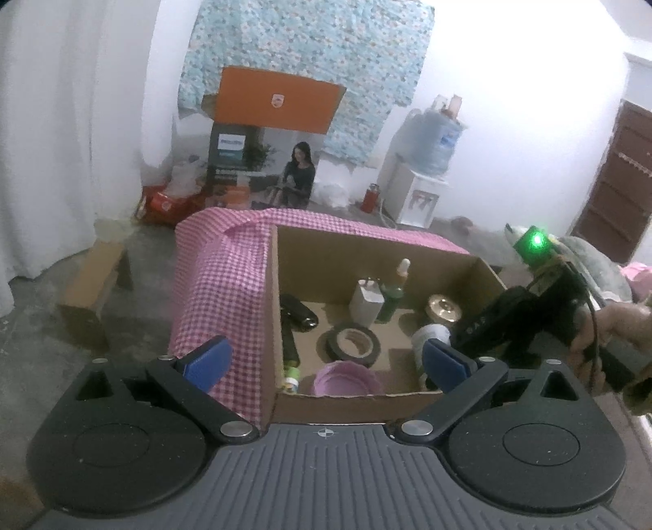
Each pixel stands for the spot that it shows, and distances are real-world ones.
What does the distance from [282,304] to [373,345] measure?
0.120 m

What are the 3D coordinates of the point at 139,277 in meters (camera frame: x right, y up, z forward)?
(-0.666, -0.035, 0.939)

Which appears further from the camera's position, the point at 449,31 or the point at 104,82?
the point at 449,31

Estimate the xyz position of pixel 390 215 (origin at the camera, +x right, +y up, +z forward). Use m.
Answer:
(0.402, 0.329, 1.883)

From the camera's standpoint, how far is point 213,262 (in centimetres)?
40.5

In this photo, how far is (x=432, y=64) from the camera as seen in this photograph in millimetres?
1450

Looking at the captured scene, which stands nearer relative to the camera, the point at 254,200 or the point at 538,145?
the point at 254,200

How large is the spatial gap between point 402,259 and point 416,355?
12.4cm

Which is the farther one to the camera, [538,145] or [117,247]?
[538,145]

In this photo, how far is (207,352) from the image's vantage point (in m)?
0.109

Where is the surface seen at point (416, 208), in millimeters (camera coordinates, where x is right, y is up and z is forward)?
(551, 364, 1807)

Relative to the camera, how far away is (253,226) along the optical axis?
1.625 feet

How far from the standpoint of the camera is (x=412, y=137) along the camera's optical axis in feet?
5.612

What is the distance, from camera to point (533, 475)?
38mm

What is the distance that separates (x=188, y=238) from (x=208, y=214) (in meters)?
0.066

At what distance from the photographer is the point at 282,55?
134.8 cm

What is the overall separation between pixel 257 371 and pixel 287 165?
0.963 metres

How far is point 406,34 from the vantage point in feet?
4.374

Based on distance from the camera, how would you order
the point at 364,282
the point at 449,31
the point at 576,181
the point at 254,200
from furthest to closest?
the point at 576,181 > the point at 449,31 > the point at 254,200 > the point at 364,282

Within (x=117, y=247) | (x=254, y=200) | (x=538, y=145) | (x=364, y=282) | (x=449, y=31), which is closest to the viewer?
(x=364, y=282)

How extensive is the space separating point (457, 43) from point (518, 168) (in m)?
1.044

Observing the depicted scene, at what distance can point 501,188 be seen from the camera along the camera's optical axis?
1.995 metres

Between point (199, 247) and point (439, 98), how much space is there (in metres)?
1.644
